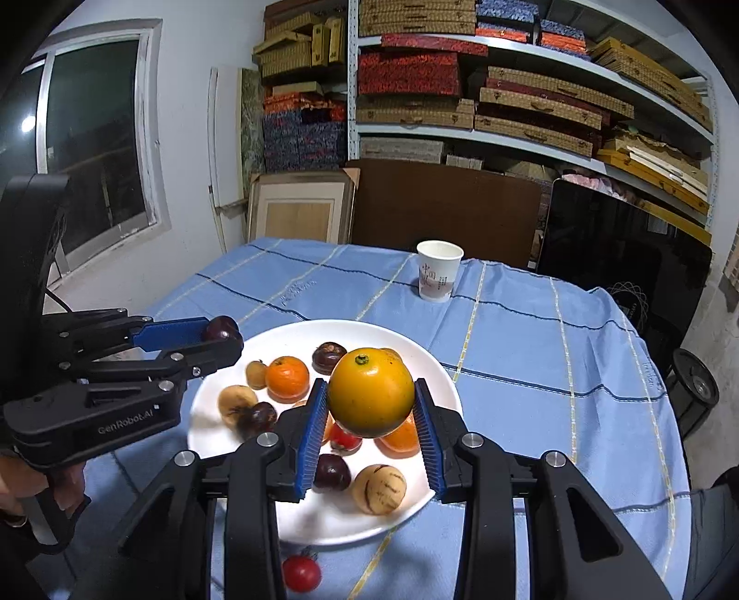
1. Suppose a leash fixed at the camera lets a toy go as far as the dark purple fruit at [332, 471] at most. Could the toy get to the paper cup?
No.
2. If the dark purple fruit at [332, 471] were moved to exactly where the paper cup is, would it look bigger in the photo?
No.
